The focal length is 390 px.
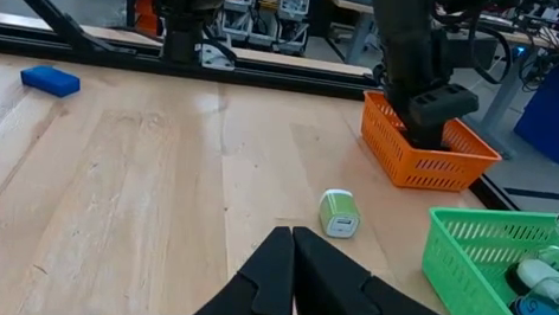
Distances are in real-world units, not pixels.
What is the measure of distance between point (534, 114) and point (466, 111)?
10.171 feet

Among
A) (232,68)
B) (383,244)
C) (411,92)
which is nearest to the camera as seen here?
(383,244)

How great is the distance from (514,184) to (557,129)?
0.75 m

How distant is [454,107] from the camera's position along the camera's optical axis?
0.39 m

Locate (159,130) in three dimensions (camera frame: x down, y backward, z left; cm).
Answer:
(-3.1, -44.4, 14.2)

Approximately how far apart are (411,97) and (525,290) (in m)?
0.21

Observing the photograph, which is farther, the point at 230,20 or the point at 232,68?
the point at 230,20

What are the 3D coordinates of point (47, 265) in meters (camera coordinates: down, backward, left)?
(0.077, -0.256, 0.164)

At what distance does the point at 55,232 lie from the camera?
28.2 centimetres

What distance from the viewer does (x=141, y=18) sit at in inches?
98.08

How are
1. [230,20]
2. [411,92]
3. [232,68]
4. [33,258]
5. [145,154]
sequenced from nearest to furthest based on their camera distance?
[33,258] < [145,154] < [411,92] < [232,68] < [230,20]

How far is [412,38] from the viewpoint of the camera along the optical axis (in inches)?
16.08

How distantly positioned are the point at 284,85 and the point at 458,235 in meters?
0.38

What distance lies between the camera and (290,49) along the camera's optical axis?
2.17 meters

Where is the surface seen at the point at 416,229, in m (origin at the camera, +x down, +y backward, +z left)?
(0.071, -0.387, -0.135)

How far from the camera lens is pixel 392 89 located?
0.45 metres

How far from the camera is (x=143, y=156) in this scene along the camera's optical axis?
1.290ft

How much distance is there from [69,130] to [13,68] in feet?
0.63

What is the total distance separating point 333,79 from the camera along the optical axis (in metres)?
0.69

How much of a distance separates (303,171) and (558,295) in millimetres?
246

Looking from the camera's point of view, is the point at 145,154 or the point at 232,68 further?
the point at 232,68

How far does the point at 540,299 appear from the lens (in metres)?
0.31

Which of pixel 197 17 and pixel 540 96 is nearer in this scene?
pixel 197 17
